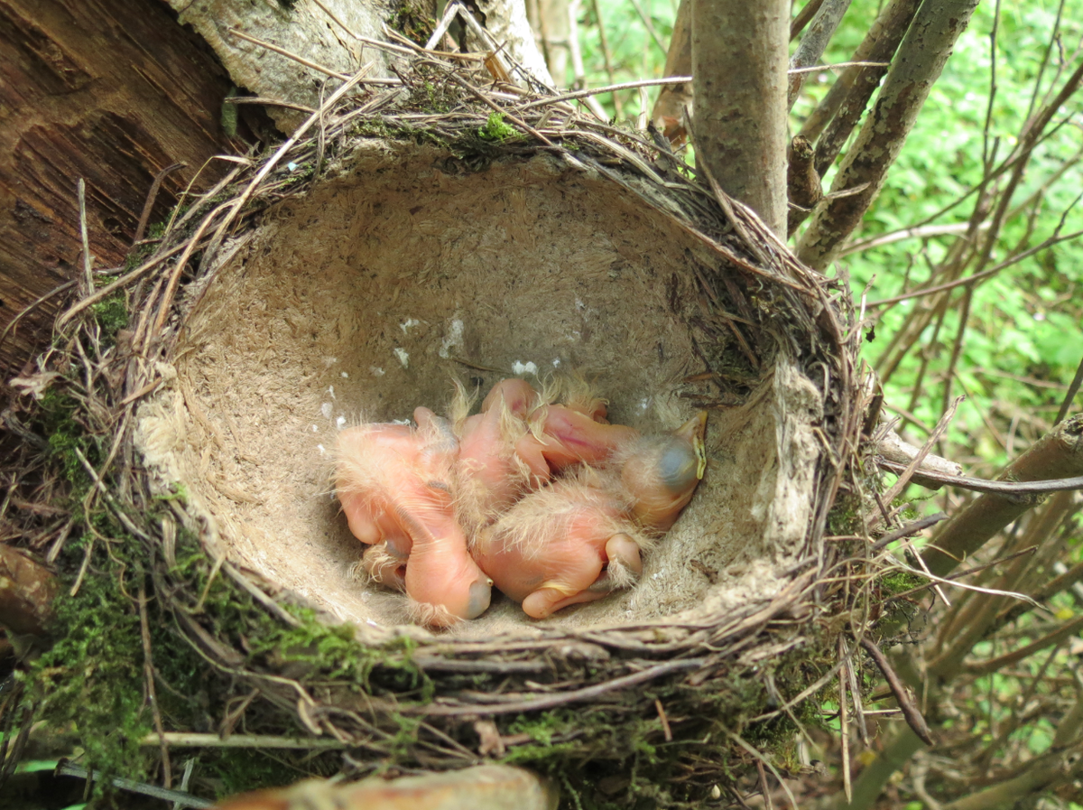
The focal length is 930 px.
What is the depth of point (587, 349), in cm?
15.5
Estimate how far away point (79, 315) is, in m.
0.119
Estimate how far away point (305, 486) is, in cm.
14.3
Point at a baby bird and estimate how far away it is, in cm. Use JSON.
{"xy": [411, 515], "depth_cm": 13.7}
